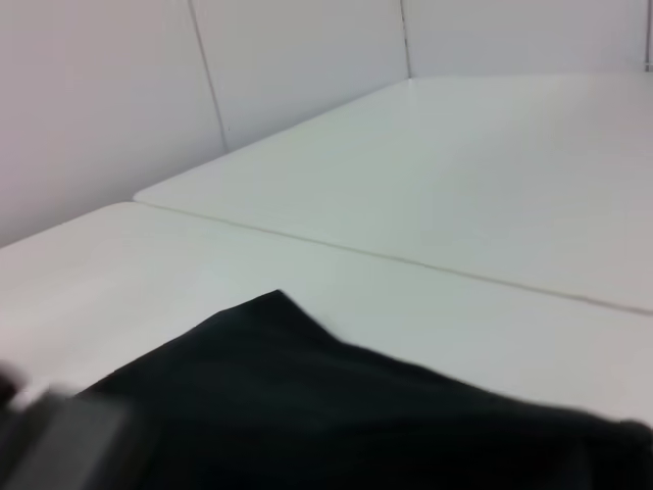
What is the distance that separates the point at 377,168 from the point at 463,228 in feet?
0.68

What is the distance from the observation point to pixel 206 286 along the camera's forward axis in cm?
48.9

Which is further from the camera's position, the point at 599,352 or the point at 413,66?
the point at 413,66

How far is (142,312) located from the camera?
1.536 feet

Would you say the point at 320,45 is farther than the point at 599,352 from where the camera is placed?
Yes

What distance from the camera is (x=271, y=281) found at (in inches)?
18.70

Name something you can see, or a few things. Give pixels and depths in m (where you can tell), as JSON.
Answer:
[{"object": "black shirt", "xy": [337, 408]}, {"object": "white table", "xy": [459, 203], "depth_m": 0.551}]

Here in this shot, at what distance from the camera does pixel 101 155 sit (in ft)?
2.55

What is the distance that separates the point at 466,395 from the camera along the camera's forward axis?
0.31 m

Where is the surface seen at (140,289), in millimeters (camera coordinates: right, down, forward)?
(-158, 35, 509)

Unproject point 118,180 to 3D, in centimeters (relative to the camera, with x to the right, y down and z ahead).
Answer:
(-27.5, -8.6, 80.0)

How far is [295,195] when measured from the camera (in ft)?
2.14

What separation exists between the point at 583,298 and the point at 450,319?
0.08 m

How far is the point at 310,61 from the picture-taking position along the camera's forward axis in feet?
3.13

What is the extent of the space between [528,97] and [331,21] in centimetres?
32.4

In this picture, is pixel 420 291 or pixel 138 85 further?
pixel 138 85

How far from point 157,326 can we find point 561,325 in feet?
0.89

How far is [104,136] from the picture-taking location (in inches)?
30.50
